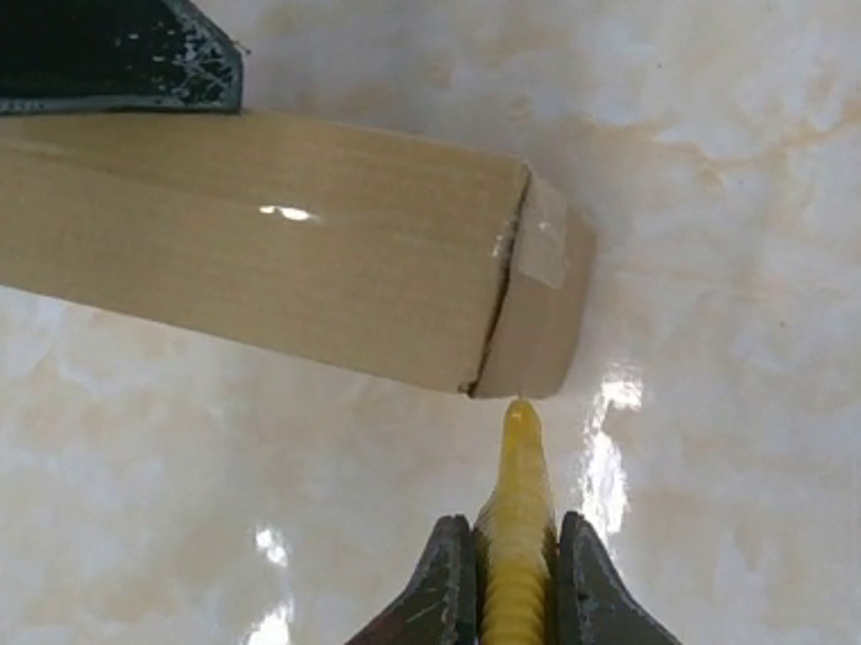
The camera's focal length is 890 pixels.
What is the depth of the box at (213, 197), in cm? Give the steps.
Real span ≈ 4.8 cm
Edge pixels: (187, 326), (230, 118)
Span in the image = √((230 − 187)² + (326 − 118)²) = 212 px
Distance = focal length × real span / span in the image = 890 × 4.8 / 212 = 20.2 cm
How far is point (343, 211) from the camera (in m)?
0.194
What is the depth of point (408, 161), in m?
0.191
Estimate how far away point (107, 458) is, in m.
0.312
